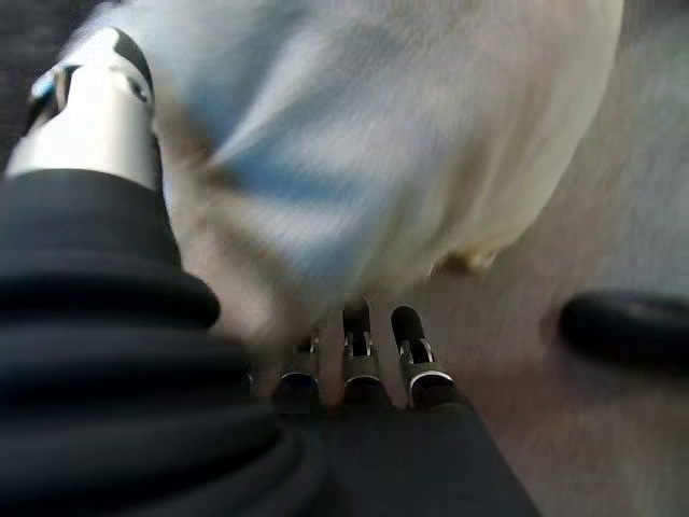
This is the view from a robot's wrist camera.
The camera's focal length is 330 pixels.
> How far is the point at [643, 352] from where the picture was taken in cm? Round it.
34
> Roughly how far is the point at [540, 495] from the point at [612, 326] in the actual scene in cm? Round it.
19
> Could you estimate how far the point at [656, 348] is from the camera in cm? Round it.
33
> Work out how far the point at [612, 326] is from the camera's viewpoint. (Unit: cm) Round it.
34
